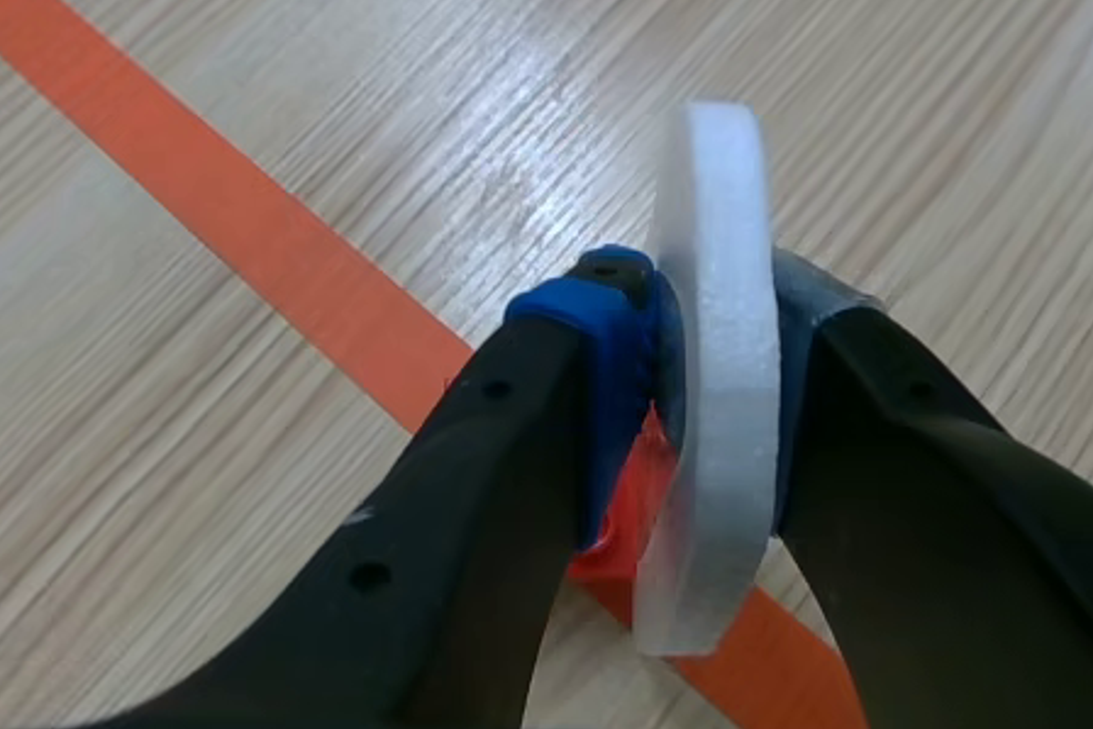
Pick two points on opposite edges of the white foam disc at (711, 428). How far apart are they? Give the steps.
True size ≈ 6.6 cm
Edges: (700, 654), (728, 104)
Size in the image = √((728 - 700)² + (654 - 104)²) = 551 px
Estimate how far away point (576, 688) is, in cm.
16.8
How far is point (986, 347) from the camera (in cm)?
18.3
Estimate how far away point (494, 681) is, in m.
0.078
